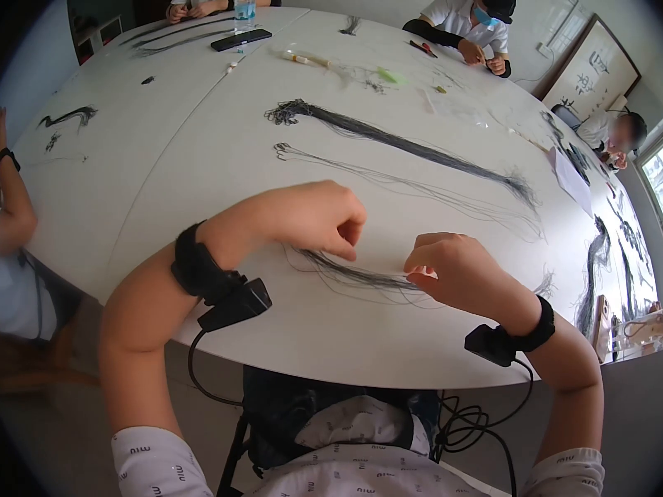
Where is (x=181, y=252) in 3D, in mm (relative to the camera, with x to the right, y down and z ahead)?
(-122, 3, 180)

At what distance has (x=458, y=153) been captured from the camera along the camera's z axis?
40.0 cm

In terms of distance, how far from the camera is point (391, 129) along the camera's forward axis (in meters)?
0.395

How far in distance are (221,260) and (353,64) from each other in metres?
0.548

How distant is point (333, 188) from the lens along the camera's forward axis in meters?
0.219

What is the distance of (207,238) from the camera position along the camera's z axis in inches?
6.96

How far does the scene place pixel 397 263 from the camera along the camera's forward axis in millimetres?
299

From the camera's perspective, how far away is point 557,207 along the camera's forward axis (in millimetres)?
418

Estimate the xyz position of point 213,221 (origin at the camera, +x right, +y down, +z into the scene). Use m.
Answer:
(-0.092, -0.021, 0.183)

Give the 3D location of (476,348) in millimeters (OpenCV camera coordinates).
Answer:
(160, 112, 233)

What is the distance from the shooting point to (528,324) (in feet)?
0.598

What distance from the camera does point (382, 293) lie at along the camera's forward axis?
0.928 feet

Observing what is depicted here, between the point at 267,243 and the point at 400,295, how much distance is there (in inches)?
6.84

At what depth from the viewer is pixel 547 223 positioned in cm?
38.8
